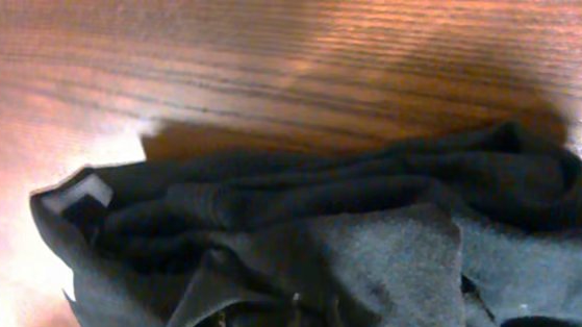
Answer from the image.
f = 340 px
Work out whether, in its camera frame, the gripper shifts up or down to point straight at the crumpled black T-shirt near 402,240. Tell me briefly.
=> I'd say up.
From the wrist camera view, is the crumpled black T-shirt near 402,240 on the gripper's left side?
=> No
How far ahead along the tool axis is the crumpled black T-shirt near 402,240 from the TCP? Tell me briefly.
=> Roughly 0.3 inches ahead of the tips.
